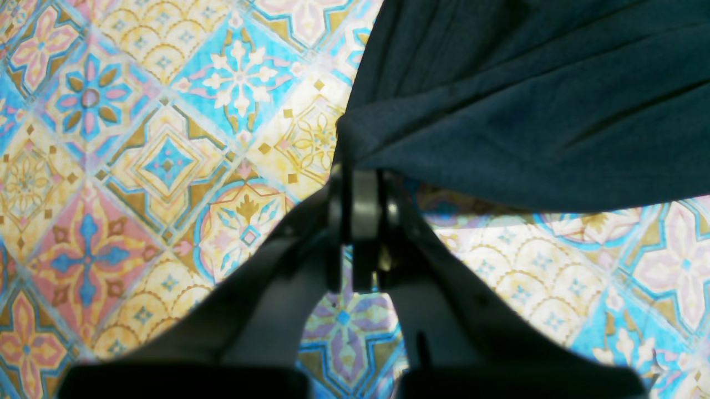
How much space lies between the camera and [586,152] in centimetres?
19.5

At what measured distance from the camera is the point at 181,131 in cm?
23.7

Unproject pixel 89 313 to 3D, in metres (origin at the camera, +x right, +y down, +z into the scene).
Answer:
(-0.203, 0.084, 0.221)

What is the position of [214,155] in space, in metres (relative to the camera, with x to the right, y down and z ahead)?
(-0.113, -0.036, 0.233)

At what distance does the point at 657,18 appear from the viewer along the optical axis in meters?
0.199

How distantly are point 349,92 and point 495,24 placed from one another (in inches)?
4.44

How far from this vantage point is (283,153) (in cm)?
23.1

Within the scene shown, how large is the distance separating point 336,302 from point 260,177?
108 millimetres

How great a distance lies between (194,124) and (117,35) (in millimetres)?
111

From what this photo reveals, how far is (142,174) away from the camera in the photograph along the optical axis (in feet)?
0.767

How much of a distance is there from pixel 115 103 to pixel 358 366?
0.280 metres

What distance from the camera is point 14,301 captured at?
0.749 ft

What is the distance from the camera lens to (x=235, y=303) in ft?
0.199

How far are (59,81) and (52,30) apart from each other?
53 millimetres

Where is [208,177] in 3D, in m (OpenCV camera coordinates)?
(-0.117, -0.019, 0.231)

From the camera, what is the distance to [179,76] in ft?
0.800

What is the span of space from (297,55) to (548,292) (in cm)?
25.7

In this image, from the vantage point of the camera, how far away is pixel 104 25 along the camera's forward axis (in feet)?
0.838
